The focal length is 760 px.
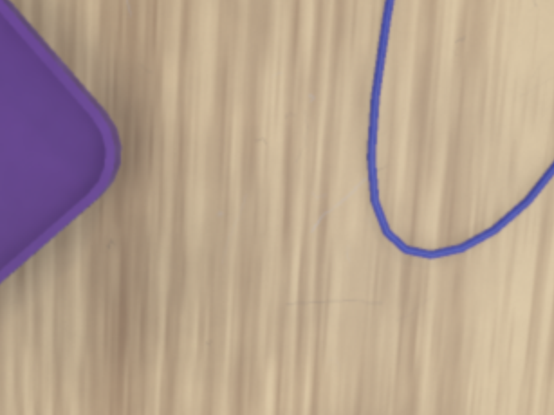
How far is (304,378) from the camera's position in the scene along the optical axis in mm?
269

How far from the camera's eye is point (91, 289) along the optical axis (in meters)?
0.26

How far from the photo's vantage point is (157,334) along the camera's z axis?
0.26 metres

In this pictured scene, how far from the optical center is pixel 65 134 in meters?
0.25

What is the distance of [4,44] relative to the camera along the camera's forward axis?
9.65 inches

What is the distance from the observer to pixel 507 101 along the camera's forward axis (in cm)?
26.3
